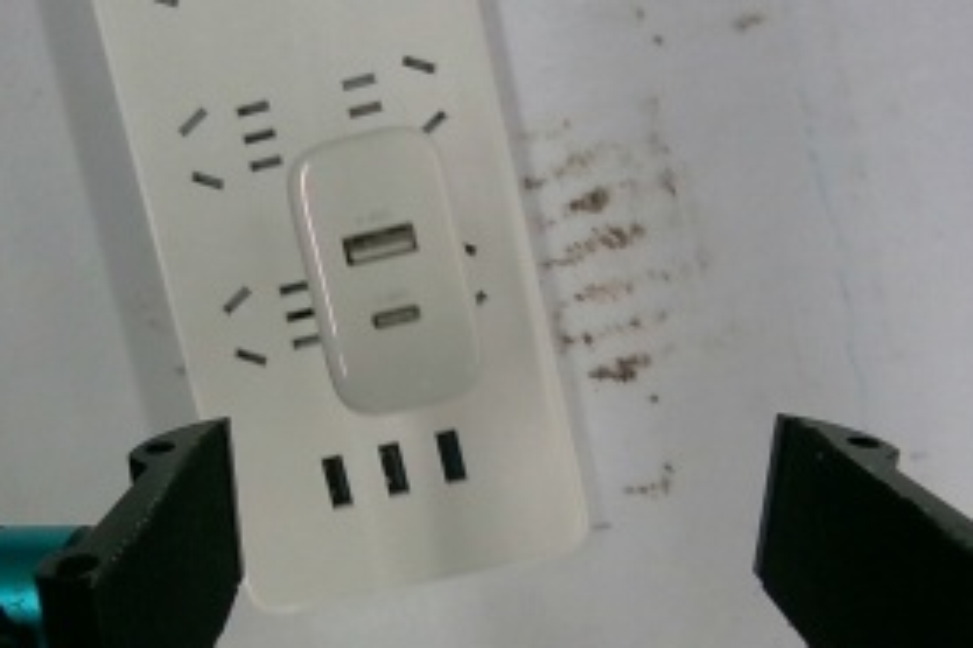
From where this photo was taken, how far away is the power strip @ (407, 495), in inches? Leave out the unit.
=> 7.1
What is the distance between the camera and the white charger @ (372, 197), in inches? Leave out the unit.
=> 6.8
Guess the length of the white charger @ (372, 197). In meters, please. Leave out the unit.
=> 0.062
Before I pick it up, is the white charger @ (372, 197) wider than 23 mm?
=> yes
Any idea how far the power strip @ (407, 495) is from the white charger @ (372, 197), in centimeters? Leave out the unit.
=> 6.9
